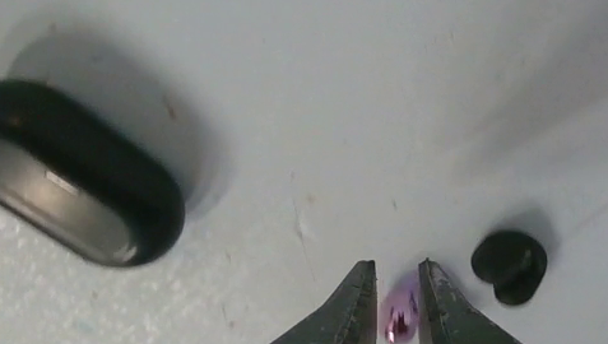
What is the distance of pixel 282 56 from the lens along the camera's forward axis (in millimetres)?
157

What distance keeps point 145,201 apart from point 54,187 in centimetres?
2.4

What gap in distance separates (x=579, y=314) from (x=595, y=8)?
0.344ft

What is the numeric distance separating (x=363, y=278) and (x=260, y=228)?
67 mm

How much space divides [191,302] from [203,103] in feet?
0.256

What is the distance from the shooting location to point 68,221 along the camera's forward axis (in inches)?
6.60

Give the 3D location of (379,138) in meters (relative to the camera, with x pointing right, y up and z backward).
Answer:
(0.023, 0.010, -0.162)

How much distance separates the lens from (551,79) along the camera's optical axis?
0.144 meters

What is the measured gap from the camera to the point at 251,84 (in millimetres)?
162

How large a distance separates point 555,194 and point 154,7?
4.97 inches

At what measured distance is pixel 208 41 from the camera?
159mm

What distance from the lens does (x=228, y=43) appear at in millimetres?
158

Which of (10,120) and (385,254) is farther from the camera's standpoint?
(385,254)

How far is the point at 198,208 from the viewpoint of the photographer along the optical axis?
0.610 feet

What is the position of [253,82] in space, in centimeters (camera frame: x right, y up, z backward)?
(-1.4, 2.5, -16.2)

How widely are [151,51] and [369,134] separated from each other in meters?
0.065

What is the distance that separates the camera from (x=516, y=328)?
0.185 metres

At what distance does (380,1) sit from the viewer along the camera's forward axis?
5.69 inches

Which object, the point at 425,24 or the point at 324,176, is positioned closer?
the point at 425,24

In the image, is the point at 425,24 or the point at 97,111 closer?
the point at 425,24

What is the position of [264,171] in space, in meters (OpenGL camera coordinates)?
(-0.011, 0.000, -0.175)
